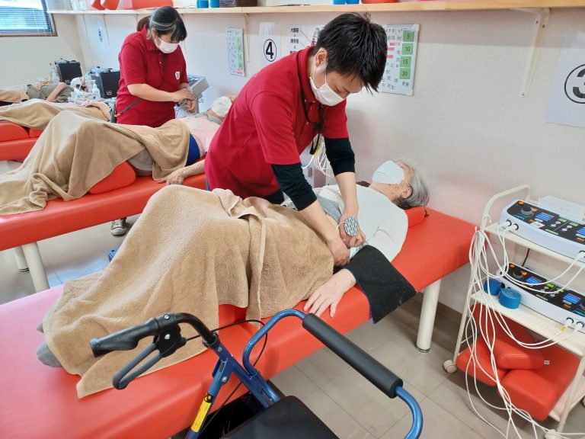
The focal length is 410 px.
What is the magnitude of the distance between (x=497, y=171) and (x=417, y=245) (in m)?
0.45

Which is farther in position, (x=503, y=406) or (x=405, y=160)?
(x=405, y=160)

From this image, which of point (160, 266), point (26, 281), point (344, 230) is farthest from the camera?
point (26, 281)

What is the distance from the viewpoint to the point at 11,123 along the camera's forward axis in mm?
3047

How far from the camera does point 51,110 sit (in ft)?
10.5

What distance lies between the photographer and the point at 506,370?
157 centimetres

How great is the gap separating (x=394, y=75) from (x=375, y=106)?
0.19 metres

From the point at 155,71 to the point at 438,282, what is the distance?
2.05 meters

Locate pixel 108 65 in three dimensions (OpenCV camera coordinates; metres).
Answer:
(-2.25, -1.88, 5.02)

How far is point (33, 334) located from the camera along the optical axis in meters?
1.18

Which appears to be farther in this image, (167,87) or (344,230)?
(167,87)

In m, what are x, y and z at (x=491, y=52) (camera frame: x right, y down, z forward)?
(0.77, -0.65, 1.60)

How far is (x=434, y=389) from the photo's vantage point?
1671 millimetres

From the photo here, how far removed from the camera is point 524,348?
5.07 feet

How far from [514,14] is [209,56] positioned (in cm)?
232

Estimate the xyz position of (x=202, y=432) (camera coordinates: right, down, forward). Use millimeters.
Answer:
(-277, 660, 1272)

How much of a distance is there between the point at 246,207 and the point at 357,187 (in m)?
0.59

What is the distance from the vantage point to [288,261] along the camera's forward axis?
51.1 inches

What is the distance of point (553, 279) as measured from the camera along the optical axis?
1.59m

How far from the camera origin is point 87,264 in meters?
2.53

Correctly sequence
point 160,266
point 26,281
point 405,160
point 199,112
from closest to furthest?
point 160,266 < point 405,160 < point 26,281 < point 199,112

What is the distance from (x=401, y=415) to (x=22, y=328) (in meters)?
1.32

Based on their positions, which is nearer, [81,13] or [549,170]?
[549,170]
